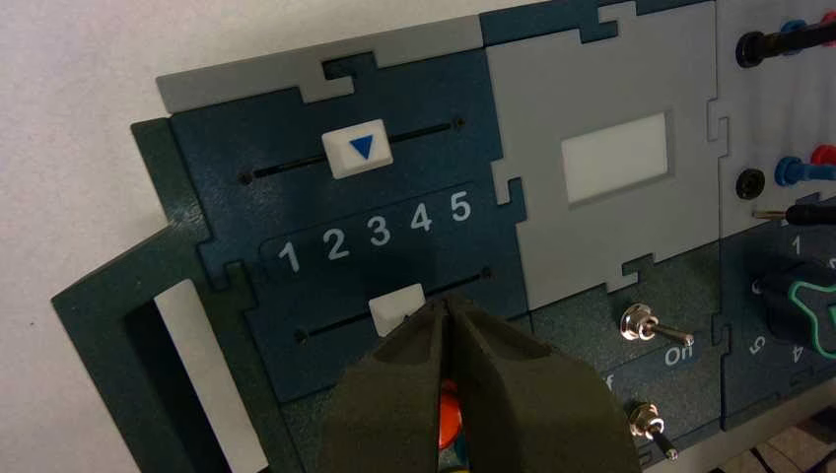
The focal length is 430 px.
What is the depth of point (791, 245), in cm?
20.6
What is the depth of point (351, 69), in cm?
13.1
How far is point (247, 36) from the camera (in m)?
0.20
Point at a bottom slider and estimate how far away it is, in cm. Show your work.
Location: (397, 308)
Edge pixels: (373, 319), (425, 301)
Span in the image = √((425 − 373)² + (319 − 301)²) = 55 px
True span ≈ 1.9 cm
Depth = focal length × true span ÷ span in the image = 430 × 1.9 ÷ 55 = 14.9 cm
